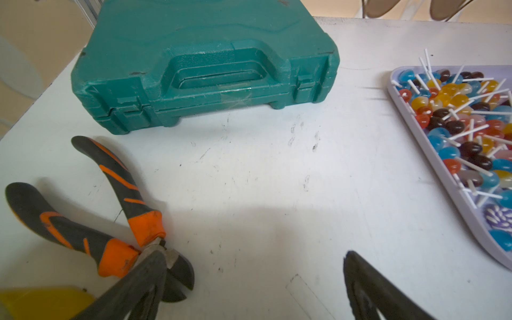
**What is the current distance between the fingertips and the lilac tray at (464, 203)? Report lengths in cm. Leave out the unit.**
17.6

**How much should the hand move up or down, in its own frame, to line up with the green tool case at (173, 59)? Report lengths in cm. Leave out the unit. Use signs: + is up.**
9.1

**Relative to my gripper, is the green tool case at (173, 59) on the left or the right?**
left

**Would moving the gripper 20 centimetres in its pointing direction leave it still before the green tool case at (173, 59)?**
no

